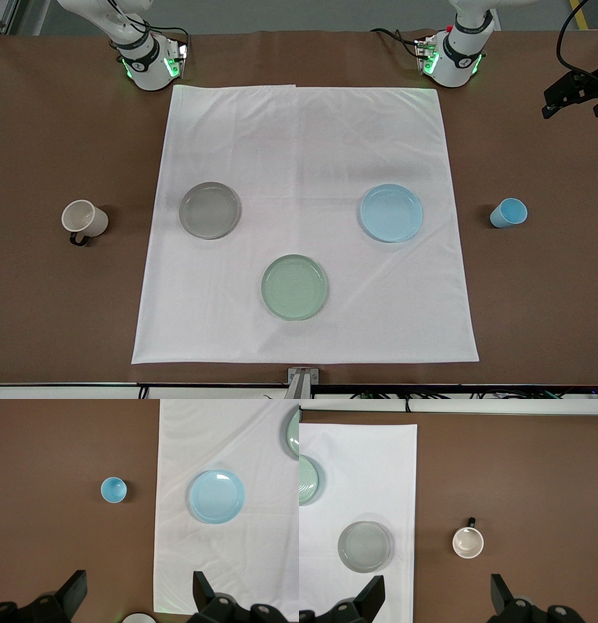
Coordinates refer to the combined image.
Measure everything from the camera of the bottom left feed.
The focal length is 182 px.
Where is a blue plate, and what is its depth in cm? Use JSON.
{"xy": [216, 497], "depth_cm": 61.3}
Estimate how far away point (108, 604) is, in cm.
69.8
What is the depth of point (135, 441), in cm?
59.0
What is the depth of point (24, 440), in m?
0.59
